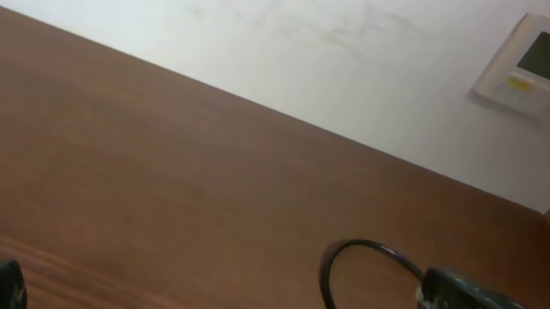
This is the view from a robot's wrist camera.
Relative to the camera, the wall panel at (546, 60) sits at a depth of 596 mm.
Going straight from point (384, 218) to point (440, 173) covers 244 mm.
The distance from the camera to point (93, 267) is 275 mm.
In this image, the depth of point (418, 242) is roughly 494 mm.
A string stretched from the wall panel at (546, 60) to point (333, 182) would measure 347 mm.
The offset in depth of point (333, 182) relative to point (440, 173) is -174 mm.
